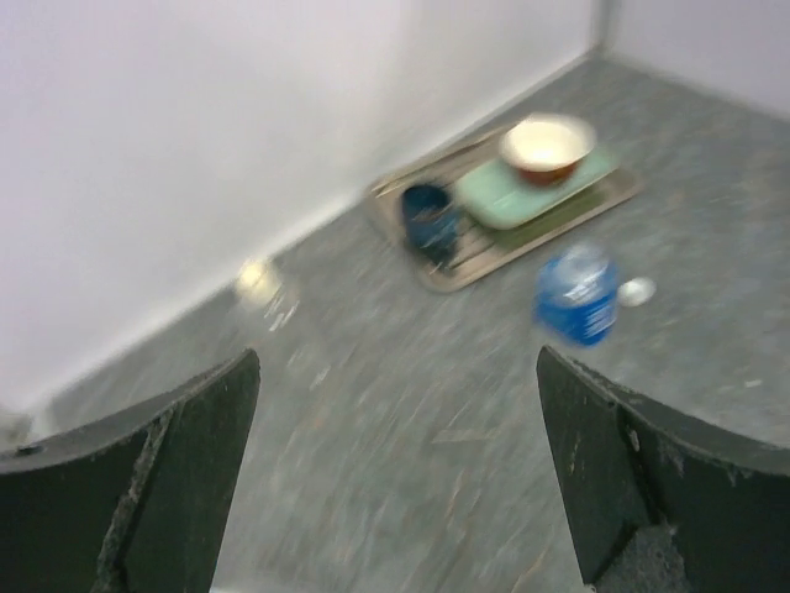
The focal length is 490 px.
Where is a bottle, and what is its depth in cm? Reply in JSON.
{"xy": [577, 283], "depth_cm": 39.1}
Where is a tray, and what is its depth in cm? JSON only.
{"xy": [486, 250], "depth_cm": 67.2}
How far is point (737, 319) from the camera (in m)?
0.556
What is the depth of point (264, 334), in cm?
64.0
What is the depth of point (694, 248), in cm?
62.5
